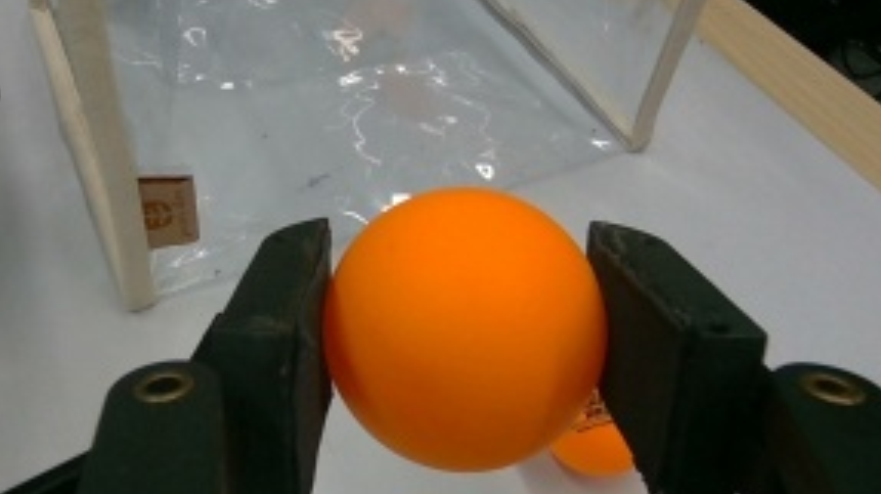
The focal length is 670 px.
Does the small brown label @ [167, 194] measure under 30 millimeters across? Answer yes or no. yes
The orange ball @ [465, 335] stays where it is. Does the small brown label need to be moved left or right to reach it? right
The small brown label stays put; to reach it, must the orange ball move farther from the camera or closer to it? farther
Does the small brown label need to move down or up in the image so that it reaches the orange ball? down
